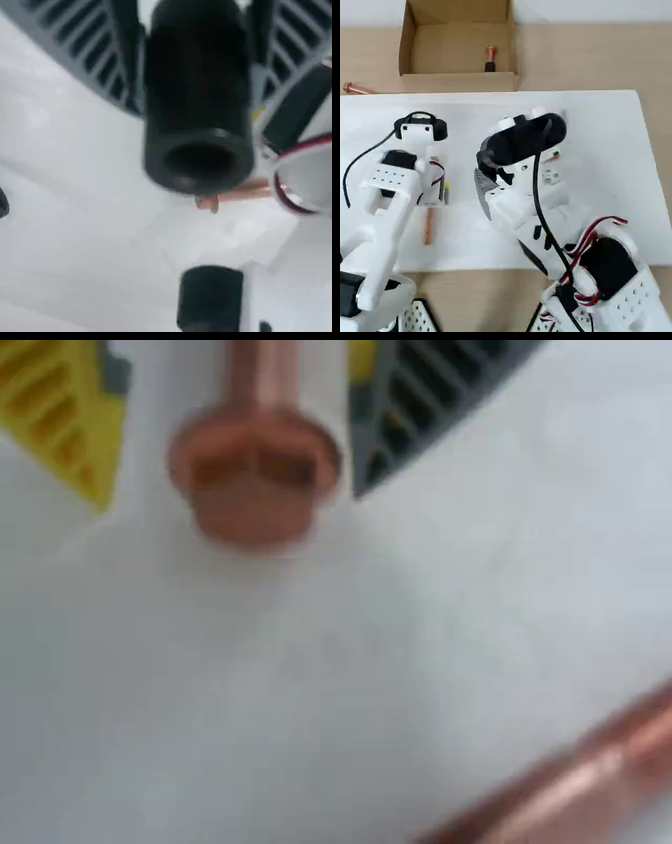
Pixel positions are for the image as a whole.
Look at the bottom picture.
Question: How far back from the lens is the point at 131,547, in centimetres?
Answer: around 13.2 centimetres

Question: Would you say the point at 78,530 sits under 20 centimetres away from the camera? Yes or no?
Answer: yes

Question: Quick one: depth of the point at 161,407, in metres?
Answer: around 0.120 metres

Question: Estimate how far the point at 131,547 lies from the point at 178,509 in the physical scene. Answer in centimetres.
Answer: around 1.7 centimetres

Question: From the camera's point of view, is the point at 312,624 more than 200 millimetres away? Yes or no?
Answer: no

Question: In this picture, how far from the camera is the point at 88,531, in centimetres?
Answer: around 13.0 centimetres

